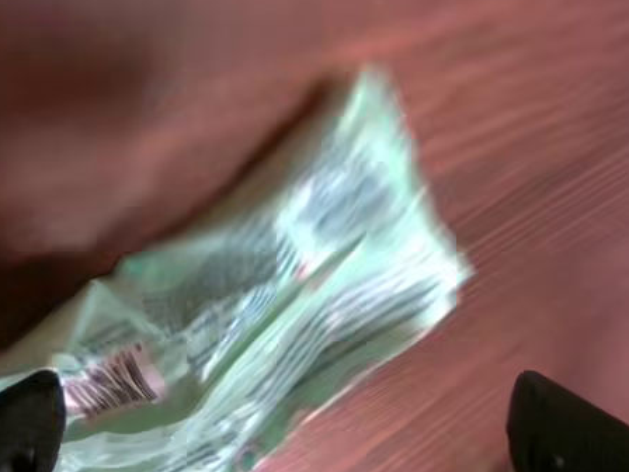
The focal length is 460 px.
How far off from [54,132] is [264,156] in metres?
0.054

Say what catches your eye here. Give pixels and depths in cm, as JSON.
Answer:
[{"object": "barcode", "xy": [115, 379], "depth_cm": 12.1}]

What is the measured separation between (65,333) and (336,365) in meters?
0.093

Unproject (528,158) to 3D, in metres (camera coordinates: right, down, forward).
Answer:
(0.083, -0.030, 0.184)

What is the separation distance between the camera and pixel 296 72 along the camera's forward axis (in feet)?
0.405

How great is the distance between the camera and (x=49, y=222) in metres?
0.105

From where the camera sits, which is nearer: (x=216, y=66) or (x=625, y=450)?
(x=625, y=450)

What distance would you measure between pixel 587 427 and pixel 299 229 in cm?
8.5

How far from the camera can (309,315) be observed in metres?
0.150

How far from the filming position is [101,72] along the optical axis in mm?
100

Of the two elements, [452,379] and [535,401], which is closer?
[535,401]

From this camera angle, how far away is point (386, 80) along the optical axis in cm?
13.8

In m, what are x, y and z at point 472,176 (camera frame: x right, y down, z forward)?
(0.058, -0.022, 0.172)

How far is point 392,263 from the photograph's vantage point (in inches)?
6.37

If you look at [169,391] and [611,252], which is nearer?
[169,391]

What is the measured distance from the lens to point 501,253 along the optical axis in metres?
0.199

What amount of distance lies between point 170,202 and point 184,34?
42mm

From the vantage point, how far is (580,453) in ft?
0.229
